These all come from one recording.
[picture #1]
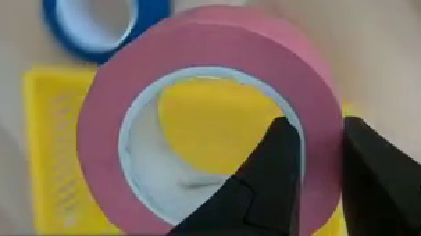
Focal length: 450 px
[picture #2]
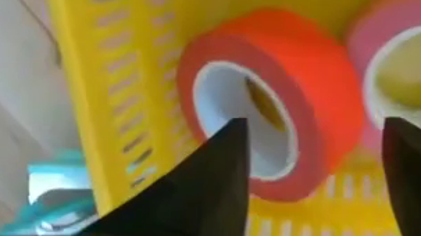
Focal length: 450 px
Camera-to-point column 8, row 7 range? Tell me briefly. About 196 mm from the camera.
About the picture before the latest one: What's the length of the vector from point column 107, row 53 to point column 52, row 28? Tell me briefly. Estimated: 31 mm.
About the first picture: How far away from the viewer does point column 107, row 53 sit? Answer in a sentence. It's about 240 mm away.
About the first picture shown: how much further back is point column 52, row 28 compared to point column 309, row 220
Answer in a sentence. My estimate is 142 mm.
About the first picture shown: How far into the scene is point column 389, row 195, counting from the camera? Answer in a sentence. It's about 68 mm away.
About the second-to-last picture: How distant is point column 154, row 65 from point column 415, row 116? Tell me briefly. Close to 173 mm.
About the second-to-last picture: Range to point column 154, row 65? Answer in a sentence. It's 97 mm away.
